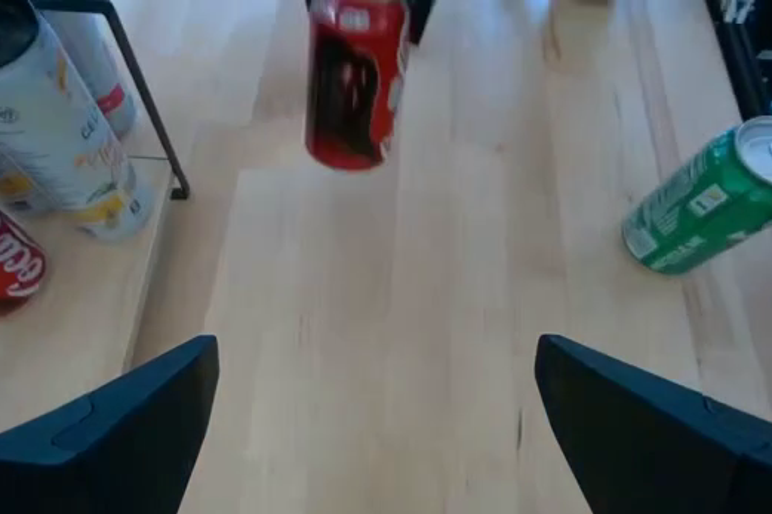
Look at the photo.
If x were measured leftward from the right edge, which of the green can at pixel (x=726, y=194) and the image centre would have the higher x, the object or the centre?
the centre
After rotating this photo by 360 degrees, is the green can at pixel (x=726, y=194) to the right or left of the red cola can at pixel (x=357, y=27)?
right
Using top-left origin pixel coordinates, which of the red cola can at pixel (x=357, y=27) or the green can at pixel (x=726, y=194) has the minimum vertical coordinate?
the red cola can
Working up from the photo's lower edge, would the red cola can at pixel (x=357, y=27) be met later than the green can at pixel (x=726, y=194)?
yes
